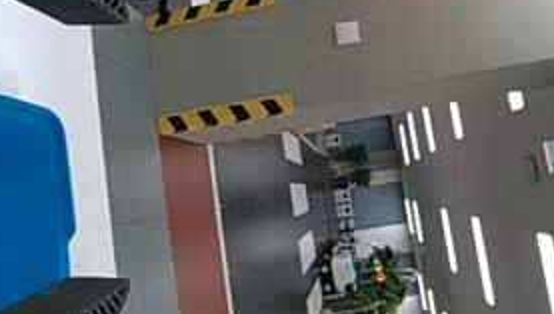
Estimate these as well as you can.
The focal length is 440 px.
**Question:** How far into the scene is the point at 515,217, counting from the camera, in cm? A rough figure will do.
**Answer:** 464

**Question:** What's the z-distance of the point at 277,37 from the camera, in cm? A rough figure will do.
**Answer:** 245

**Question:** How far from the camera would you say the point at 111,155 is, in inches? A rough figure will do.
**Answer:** 80

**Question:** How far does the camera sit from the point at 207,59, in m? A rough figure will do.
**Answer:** 2.52

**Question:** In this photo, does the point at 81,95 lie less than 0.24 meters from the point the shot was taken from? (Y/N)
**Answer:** N

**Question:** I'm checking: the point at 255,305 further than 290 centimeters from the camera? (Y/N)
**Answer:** Y

